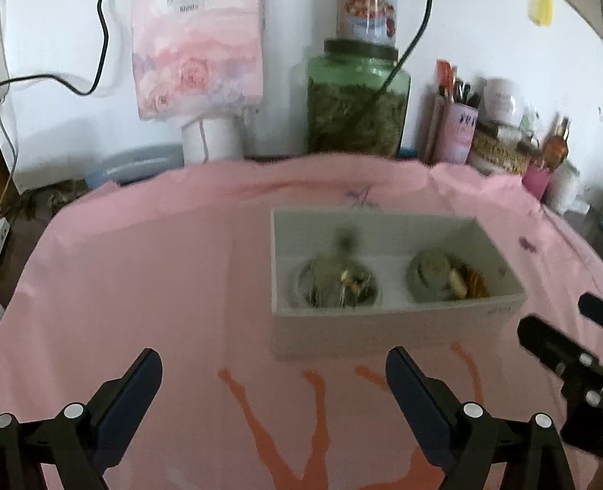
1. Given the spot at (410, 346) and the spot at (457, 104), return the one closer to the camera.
the spot at (410, 346)
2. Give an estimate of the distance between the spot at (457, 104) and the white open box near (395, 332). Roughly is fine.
32cm
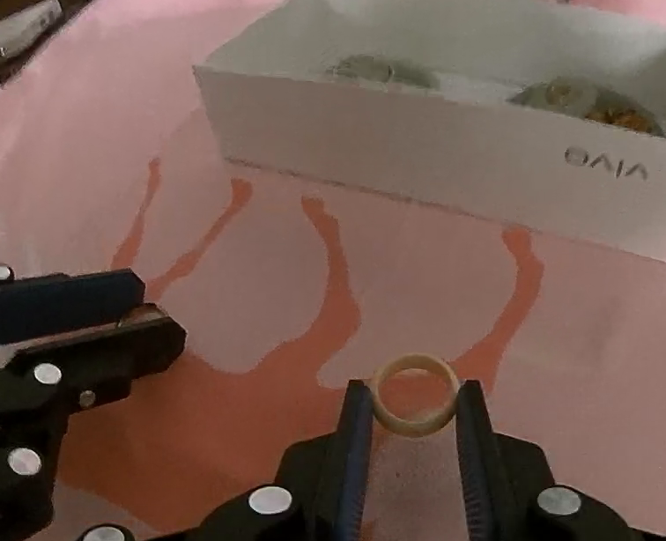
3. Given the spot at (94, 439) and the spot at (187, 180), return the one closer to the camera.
the spot at (94, 439)
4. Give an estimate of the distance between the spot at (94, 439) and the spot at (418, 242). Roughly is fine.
12cm
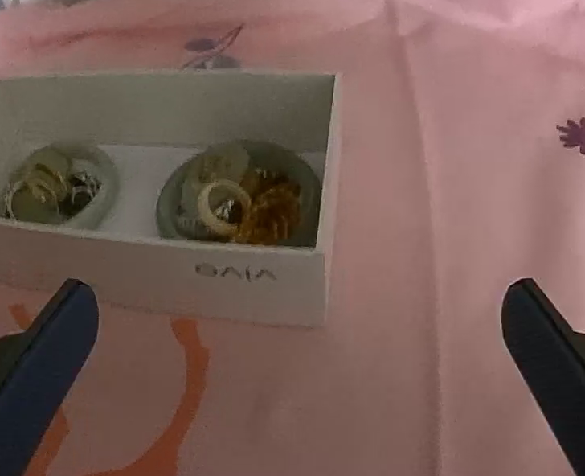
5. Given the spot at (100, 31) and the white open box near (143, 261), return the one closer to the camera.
the white open box near (143, 261)
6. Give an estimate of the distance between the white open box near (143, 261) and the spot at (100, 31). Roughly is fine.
19cm
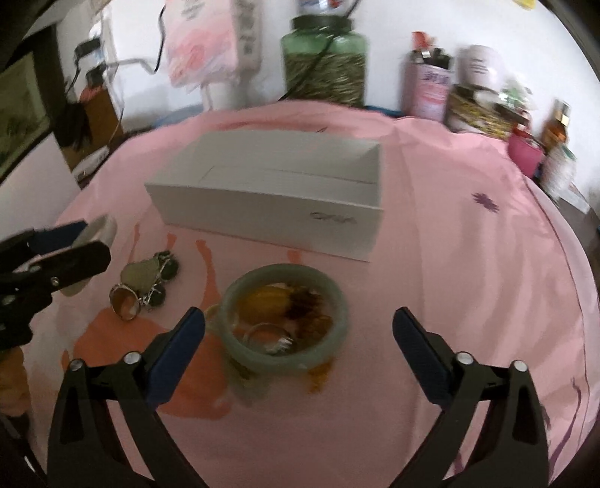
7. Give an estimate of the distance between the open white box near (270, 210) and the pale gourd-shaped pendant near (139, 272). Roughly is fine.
12cm
